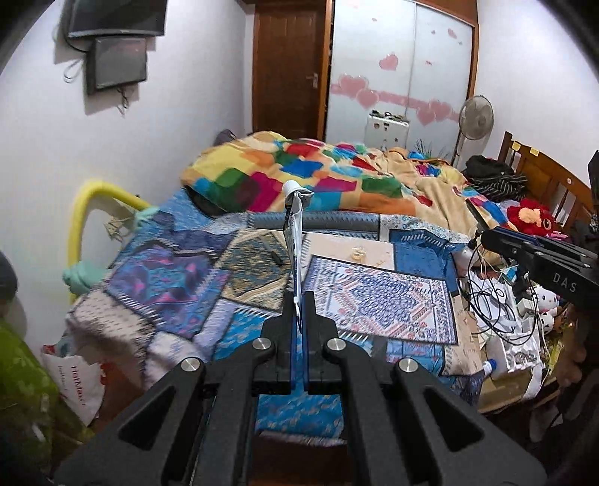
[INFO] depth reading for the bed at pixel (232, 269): 479 millimeters
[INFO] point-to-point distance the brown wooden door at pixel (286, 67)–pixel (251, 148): 2117 millimeters
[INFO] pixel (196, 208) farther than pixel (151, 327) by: 460 millimeters
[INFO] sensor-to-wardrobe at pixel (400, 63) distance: 1512 millimeters
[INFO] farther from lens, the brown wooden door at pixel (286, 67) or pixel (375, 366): the brown wooden door at pixel (286, 67)
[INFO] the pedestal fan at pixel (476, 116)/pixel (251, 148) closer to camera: pixel (251, 148)
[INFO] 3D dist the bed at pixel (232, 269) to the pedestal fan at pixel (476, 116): 2049 millimeters
